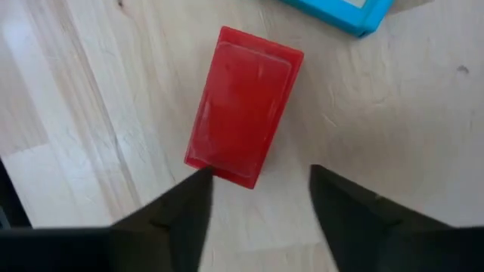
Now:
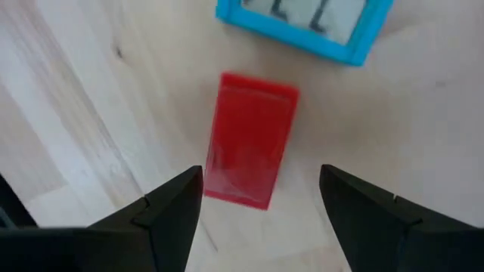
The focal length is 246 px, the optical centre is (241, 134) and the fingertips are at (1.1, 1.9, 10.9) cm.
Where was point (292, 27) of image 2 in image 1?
out of view
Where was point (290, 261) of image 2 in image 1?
[275, 256]
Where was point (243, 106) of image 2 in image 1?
[238, 64]
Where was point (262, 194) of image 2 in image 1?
[249, 168]
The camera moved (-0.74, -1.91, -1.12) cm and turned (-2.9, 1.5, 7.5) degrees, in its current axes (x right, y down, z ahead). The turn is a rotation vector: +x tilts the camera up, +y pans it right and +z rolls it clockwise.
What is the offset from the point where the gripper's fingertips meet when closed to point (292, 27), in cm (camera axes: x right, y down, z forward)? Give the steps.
Same point in image 1: out of view, so can't triangulate
Depth ~ 9.7 cm
Right of the camera = (x - centre x) * depth / focal length = (292 - 241) * 9.7 / 246 = 2.0 cm
Down from the camera = (y - centre y) * depth / focal length = (27 - 134) * 9.7 / 246 = -4.2 cm
From the fingertips = (right, down, depth) - fingertips = (2.0, -4.2, 9.7) - (1.1, 1.9, 10.9) = (0.9, -6.1, -1.2) cm
Would the fingertips close on that exact spot? no
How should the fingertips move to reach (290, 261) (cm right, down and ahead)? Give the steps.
Same point in image 1: (275, 256)
Lens distortion: small
Corrected for the turn = (275, 256) rotated by (2.9, -1.5, -7.5) degrees = (282, 236)
Disparity in y = 236 - 261 = -25 px
Pixels from centre = 236 - 134 = 102 px
Depth = (focal length * move down - pixels from centre * move ahead) / disparity = (246 * (-1.91) - 102 * (-1.12)) / (-25) = (-469.86 - (-114.24)) / (-25) = -355.62 / (-25) = 14.2 cm
Right of the camera = (x - centre x) * depth / focal length = (290 - 241) * 14.2 / 246 = 2.8 cm
Down from the camera = (y - centre y) * depth / focal length = (261 - 134) * 14.2 / 246 = 7.3 cm
From the fingertips = (right, down, depth) - fingertips = (2.8, 7.3, 14.2) - (1.1, 1.9, 10.9) = (1.7, 5.4, 3.3) cm
Would the fingertips close on that exact spot? no
